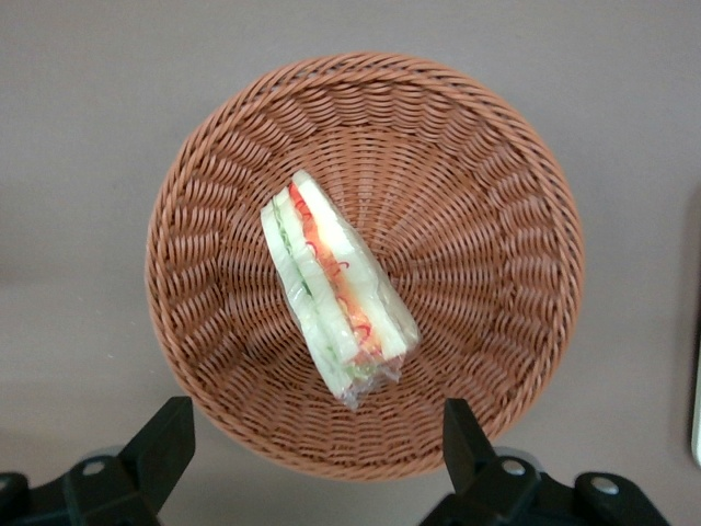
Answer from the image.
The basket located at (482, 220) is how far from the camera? 313 millimetres
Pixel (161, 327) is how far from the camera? 291 millimetres
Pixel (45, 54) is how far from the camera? 309 millimetres
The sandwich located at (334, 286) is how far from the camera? 236 millimetres
